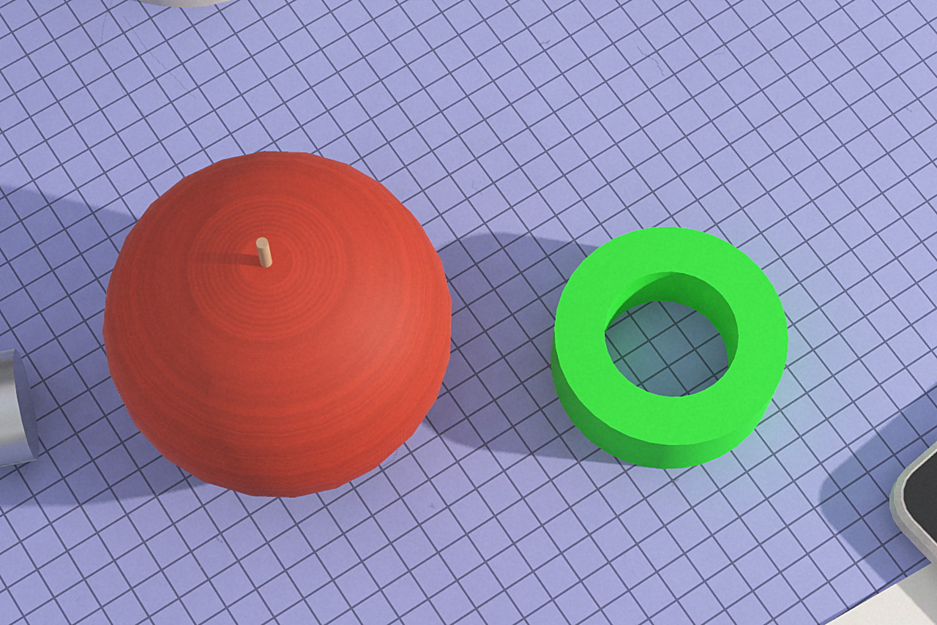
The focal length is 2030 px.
Question: In three-dimensional space, how far apart are the spot at pixel <421, 362> and the spot at pixel <697, 337> (cm)? Round it.
Answer: Roughly 9 cm

Question: how far away is the spot at pixel <905, 525> from the camera in this shot
I need it in cm. Round it.
Answer: Roughly 48 cm

Question: Depth reading at the spot at pixel <75, 270> (cm)? Round it.
Answer: Roughly 51 cm

Question: Tell me the distance from the camera to the spot at pixel <697, 337>. I need it in cm. Round it.
Answer: Roughly 50 cm

Question: Tell me the distance between the spot at pixel <75, 270> and the spot at pixel <463, 317>. I need it in cm. Round it.
Answer: Roughly 10 cm

Question: what depth is the spot at pixel <586, 360> at
I need it in cm. Round it.
Answer: Roughly 48 cm

